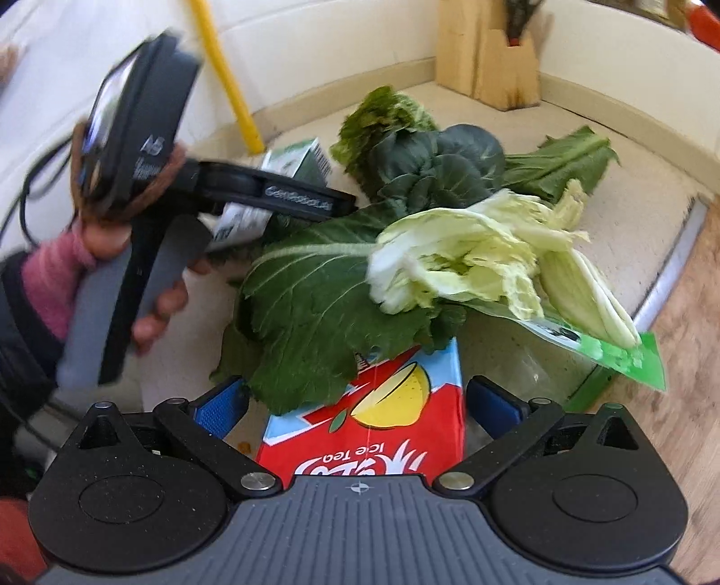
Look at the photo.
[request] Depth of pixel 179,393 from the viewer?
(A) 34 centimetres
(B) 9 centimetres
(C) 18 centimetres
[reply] (C) 18 centimetres
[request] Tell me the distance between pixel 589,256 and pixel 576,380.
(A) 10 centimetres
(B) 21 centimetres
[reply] (A) 10 centimetres
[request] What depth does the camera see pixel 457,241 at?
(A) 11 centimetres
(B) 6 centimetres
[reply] (A) 11 centimetres
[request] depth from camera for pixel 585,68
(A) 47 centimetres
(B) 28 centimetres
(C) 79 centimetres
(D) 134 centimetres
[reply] (B) 28 centimetres
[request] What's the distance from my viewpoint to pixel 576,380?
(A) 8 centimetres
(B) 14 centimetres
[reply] (B) 14 centimetres
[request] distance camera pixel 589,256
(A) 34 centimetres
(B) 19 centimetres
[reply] (B) 19 centimetres
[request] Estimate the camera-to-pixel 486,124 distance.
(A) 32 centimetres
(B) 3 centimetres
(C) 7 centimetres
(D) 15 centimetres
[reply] (A) 32 centimetres
